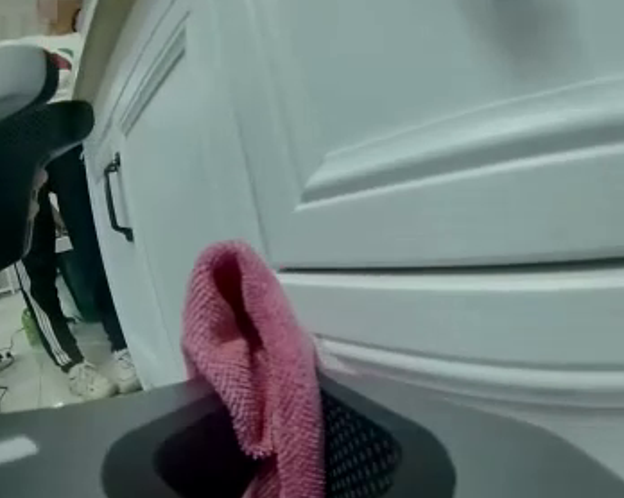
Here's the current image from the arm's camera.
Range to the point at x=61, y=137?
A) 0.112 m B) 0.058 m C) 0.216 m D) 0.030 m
A
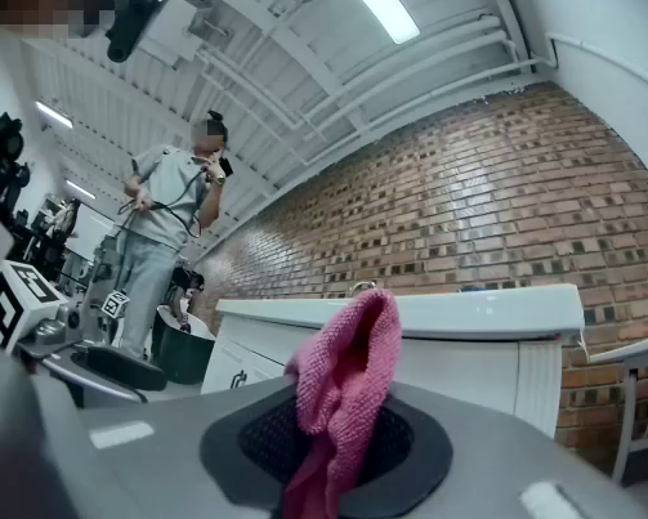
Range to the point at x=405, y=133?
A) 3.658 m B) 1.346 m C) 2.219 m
B
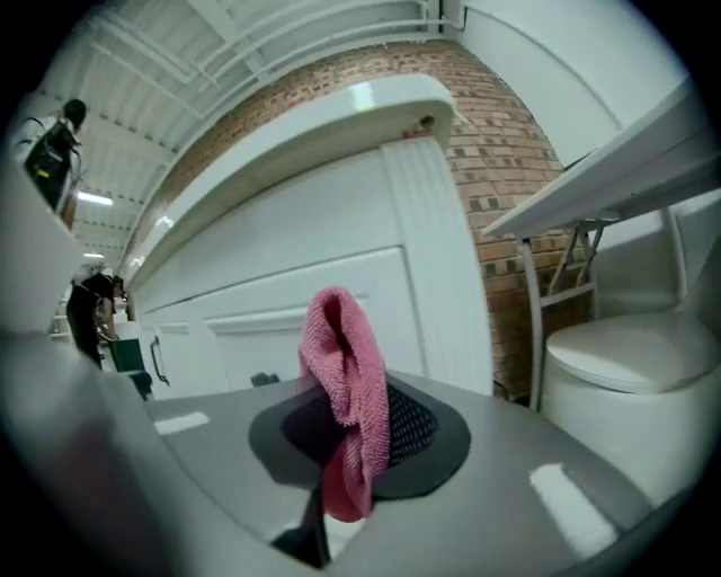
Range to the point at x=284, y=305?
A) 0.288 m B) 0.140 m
B
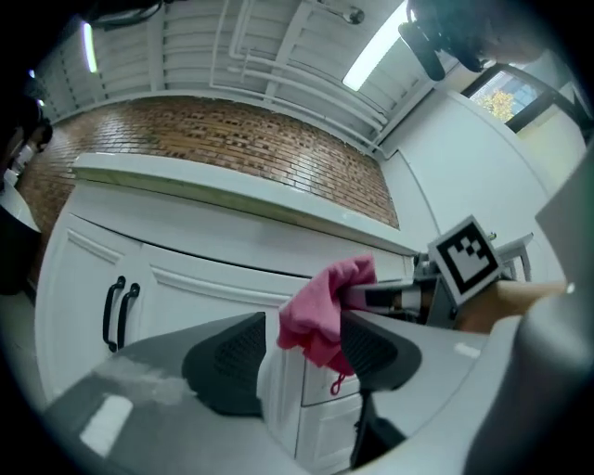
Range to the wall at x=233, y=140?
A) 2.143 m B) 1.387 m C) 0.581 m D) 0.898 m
D
